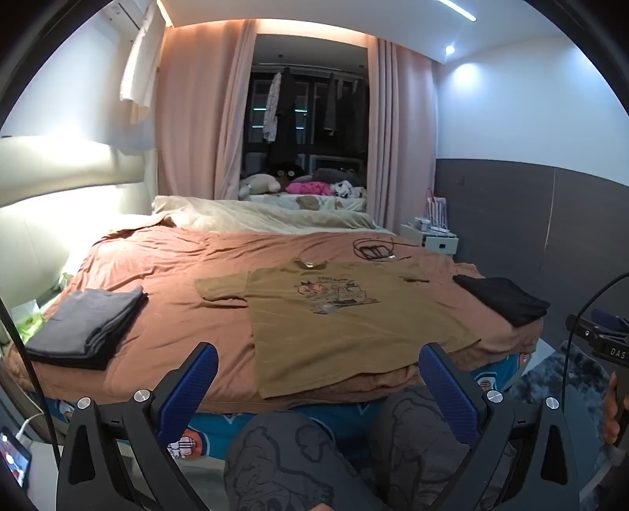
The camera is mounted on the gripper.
* **the rust-brown bedspread @ (164, 282) camera depth:** 69.2 centimeters
* **pixel (461, 173) depth (from camera):** 174.0 centimeters
* **pixel of the mustard-brown T-shirt:** (345, 313)
* **distance camera to pixel (188, 263):** 87.7 centimeters
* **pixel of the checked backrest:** not in this picture
